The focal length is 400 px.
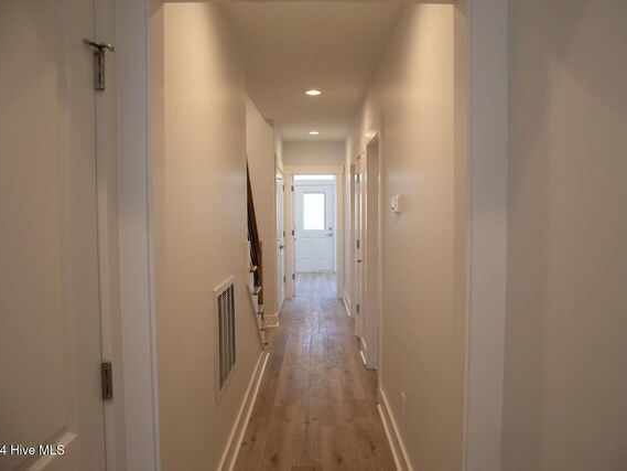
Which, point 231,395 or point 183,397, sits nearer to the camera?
point 183,397

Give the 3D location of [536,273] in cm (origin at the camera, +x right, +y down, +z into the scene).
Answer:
(57, 10, 103)

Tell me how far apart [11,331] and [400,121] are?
2.07 meters

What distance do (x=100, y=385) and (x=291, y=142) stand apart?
612 centimetres

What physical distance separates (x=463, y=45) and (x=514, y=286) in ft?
2.26

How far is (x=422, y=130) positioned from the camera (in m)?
1.81

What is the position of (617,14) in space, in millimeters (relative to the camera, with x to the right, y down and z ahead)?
(615, -446, 807)

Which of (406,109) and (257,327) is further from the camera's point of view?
(257,327)

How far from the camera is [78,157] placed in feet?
3.10

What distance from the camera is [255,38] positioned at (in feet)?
8.89

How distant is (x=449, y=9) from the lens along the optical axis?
1460mm

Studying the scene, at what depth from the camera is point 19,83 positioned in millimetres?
770

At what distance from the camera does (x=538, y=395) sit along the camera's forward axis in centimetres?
103

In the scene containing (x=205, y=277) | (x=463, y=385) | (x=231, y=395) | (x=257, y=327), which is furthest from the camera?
(x=257, y=327)

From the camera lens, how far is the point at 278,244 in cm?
545

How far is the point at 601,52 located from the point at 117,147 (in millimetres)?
1170

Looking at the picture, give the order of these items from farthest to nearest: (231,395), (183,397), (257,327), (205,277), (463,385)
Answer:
(257,327) > (231,395) > (205,277) > (183,397) > (463,385)

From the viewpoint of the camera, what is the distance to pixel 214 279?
203 centimetres

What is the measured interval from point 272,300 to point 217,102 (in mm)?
3425

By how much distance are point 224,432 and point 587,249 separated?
201cm

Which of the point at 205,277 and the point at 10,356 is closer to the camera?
the point at 10,356

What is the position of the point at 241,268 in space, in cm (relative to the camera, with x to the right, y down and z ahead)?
(-50, 23, 280)

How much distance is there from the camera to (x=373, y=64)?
10.6 ft
